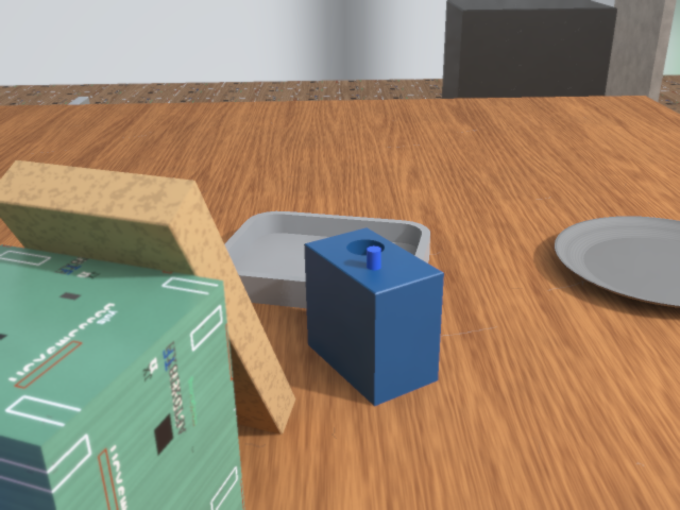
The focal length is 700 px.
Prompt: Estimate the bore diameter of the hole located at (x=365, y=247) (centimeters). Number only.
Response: 1.9

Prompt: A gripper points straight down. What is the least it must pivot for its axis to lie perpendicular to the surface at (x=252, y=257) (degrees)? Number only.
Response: 0

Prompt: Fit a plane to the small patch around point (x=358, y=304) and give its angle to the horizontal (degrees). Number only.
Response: 90

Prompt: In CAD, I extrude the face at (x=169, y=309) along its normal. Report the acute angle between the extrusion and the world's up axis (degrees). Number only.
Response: 0

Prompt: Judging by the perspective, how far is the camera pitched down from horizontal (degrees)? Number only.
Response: 25

